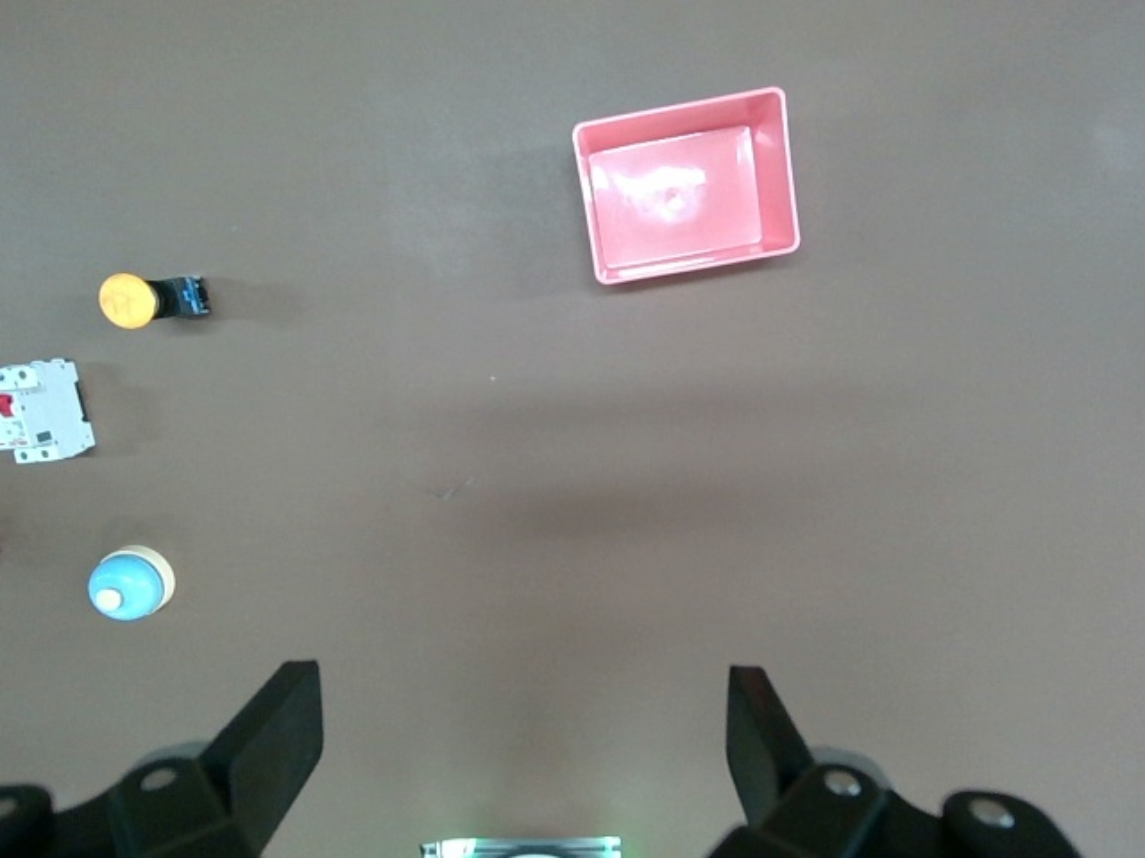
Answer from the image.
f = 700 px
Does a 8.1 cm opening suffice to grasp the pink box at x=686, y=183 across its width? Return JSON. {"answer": false}
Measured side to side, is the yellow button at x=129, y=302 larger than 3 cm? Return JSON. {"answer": true}
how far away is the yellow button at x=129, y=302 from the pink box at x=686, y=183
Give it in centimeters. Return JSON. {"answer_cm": 42.0}
